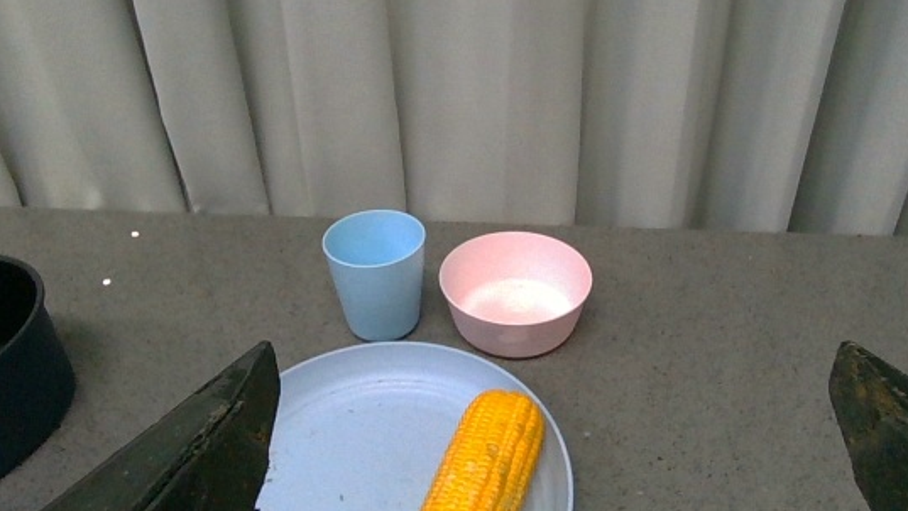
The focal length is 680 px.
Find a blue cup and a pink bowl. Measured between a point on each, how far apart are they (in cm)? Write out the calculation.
Blue cup: pixel (374, 249), depth ≈ 55.0 cm
Pink bowl: pixel (513, 285), depth ≈ 58.6 cm
Offset in the image plane ≈ 11.9 cm
Depth offset = 58.6 - 55.0 = 3.6 cm
Distance = sqrt(offset in the image plane^2 + depth offset^2) = sqrt(11.9^2 + 3.6^2) = 12.4 cm
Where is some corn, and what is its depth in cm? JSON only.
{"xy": [472, 505], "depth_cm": 34.9}
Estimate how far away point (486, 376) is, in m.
0.465
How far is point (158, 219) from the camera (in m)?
0.692
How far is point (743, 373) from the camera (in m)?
0.497
